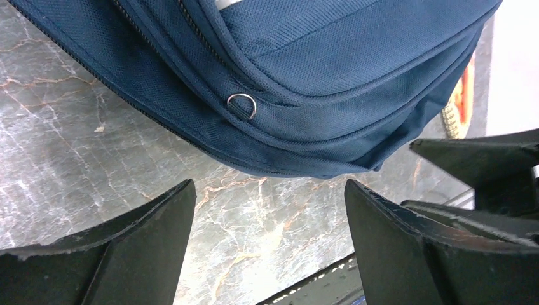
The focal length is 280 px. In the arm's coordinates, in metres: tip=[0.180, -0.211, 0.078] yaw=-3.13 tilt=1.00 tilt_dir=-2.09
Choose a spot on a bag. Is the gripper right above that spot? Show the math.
Bag: pixel (298, 85)
Where the gripper would land: (212, 173)
Error right in the picture ≈ -0.016 m (measured in the arm's xy plane; from this camera angle, the point appears right of the landing spot)
Error up in the picture ≈ 0.047 m
Picture right, in the arm's axes = (cos(yaw), sin(yaw)) = (cos(-3.13), sin(-3.13)) = (-1.000, -0.012)
Picture up, in the arm's axes = (-sin(yaw), cos(yaw)) = (0.012, -1.000)
Move = error right × picture right + error up × picture up = -0.016 × (-1.000, -0.012) + 0.047 × (0.012, -1.000) = (0.017, -0.047) m
New position = tip + move = (0.180, -0.211) + (0.017, -0.047) = (0.197, -0.258) m
Length of the move = √(0.017² + (-0.047)²) = 0.050 m
Lined up (within 0.02 m)? 0.050 ≥ 0.02, so no
